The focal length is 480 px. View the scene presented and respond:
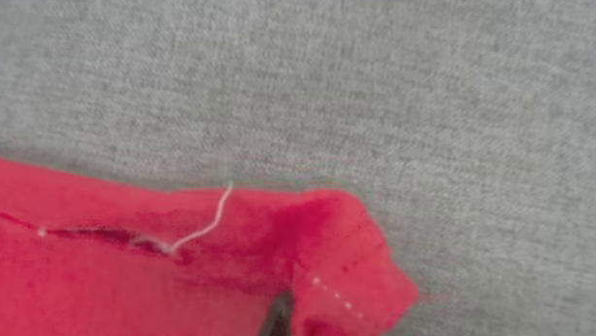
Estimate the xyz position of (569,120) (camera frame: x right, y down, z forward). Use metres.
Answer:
(0.061, -0.010, 0.110)

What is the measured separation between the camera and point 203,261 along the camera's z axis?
97mm

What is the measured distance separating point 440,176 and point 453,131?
0.011 m

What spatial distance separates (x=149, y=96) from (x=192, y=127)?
12 millimetres

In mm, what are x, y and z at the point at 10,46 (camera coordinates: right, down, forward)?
(-67, -28, 117)

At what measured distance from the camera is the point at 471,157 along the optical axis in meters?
0.108

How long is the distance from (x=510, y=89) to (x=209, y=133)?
68 mm

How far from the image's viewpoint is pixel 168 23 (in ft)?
0.386

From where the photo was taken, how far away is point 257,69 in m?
0.114

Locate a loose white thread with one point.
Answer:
(204, 231)

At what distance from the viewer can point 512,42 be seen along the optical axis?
0.381 feet

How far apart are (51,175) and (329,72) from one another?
64 millimetres

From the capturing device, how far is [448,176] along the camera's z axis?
10.6cm

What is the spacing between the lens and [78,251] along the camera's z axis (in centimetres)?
9.9

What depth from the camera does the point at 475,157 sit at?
0.108 metres
